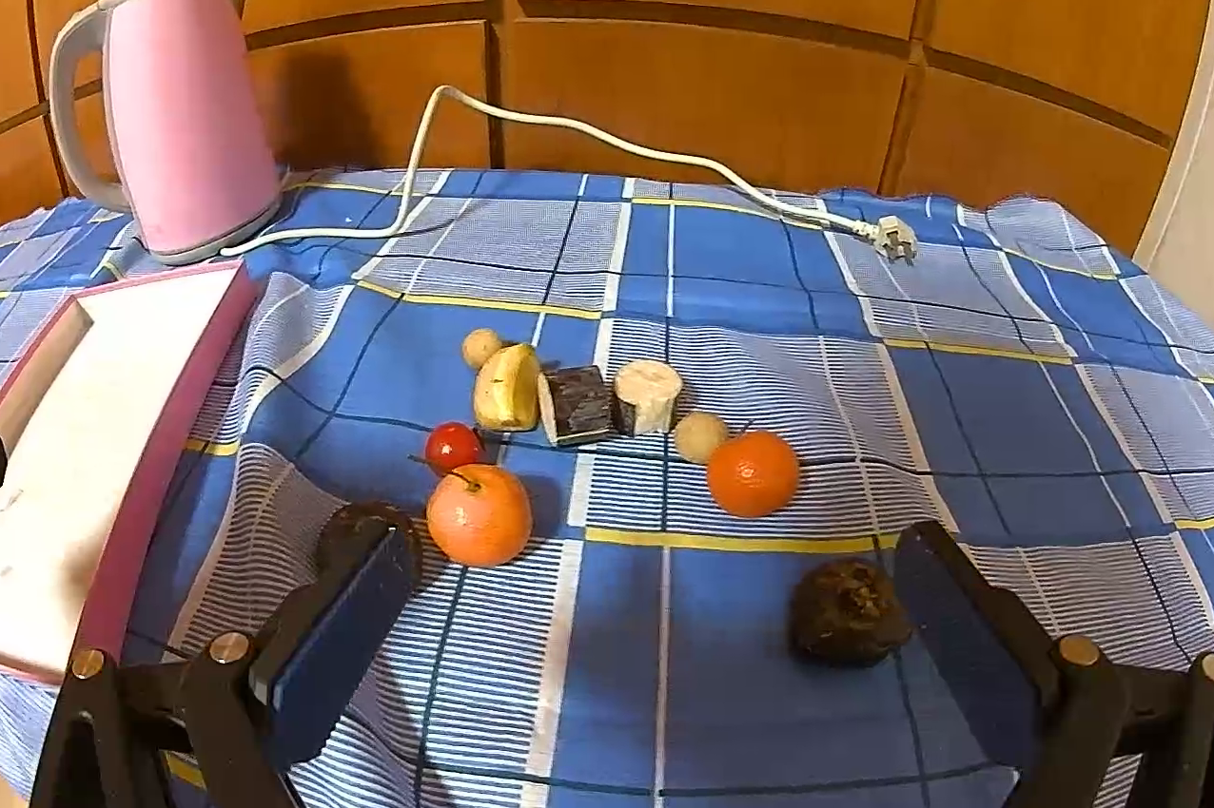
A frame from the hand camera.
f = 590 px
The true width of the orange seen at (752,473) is 38 mm.
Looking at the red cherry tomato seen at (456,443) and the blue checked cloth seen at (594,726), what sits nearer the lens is the blue checked cloth.
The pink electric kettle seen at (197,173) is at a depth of 337 mm.
